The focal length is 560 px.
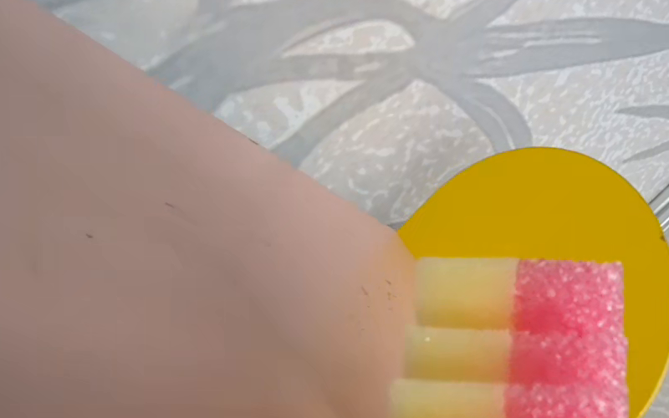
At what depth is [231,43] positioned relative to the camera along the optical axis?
336mm

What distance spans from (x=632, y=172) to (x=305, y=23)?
1.393ft

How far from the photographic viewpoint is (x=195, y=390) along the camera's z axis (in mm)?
143

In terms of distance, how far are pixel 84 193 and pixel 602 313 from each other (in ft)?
0.46

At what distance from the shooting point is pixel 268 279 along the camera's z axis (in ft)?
0.70

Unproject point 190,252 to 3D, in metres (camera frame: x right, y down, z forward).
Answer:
(-0.040, 0.014, 0.191)

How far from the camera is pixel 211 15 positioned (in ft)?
1.06

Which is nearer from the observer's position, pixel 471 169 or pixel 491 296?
pixel 491 296

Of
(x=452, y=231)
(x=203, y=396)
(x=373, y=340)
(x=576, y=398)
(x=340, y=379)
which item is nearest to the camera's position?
(x=576, y=398)

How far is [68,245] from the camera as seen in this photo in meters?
0.16

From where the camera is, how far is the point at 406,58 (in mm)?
382

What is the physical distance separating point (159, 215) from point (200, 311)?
0.04 m

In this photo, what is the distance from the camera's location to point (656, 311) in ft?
0.91

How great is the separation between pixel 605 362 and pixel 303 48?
29.5 cm

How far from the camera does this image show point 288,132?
38.3 centimetres

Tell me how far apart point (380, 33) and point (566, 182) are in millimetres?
139

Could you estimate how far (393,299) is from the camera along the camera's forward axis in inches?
11.73

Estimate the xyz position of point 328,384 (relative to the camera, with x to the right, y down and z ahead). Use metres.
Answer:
(-0.002, 0.054, 0.187)

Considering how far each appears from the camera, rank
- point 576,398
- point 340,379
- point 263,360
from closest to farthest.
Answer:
point 576,398 → point 263,360 → point 340,379

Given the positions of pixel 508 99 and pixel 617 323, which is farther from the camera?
pixel 508 99

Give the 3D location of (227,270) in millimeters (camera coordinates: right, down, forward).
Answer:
(-32, 20, 199)

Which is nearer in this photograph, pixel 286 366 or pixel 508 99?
pixel 286 366

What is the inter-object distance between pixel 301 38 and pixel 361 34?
3.6 centimetres
